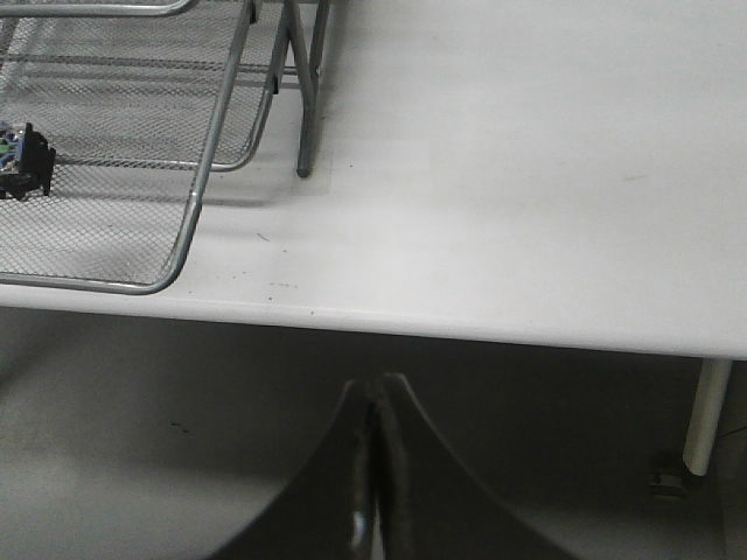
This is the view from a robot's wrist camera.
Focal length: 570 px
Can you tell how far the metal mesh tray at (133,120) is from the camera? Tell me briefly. 47.0 centimeters or so.
